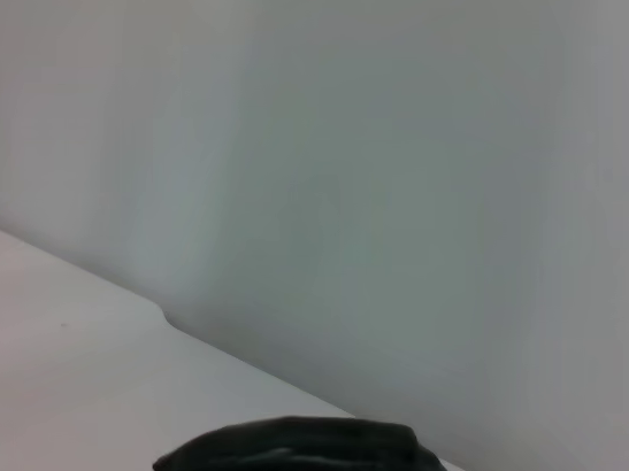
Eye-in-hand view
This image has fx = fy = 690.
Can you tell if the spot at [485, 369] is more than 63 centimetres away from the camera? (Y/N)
N
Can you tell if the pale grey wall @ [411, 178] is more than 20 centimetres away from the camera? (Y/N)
Y
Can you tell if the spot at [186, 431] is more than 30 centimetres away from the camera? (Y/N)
Y
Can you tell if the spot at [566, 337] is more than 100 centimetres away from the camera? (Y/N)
N
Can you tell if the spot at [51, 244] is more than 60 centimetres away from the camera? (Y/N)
Y
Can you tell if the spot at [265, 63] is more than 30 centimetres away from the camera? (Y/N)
Y
